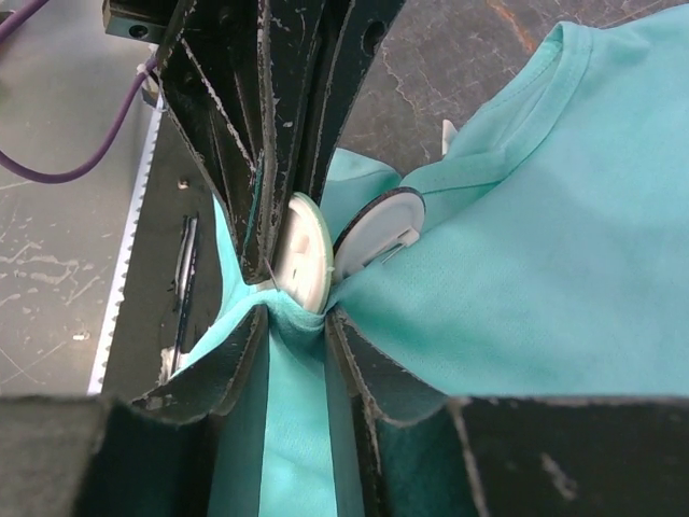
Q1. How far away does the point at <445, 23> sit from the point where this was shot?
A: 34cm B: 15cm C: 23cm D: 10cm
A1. A

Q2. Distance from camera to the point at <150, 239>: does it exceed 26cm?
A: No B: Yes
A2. B

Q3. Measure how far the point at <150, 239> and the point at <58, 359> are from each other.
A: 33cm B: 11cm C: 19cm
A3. B

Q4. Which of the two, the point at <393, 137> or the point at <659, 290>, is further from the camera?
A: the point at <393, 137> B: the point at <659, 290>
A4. A

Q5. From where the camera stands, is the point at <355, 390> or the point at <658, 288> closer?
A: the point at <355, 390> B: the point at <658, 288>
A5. A

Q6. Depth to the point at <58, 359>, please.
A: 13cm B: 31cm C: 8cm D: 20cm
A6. B

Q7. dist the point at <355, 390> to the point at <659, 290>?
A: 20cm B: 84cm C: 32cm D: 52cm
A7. A

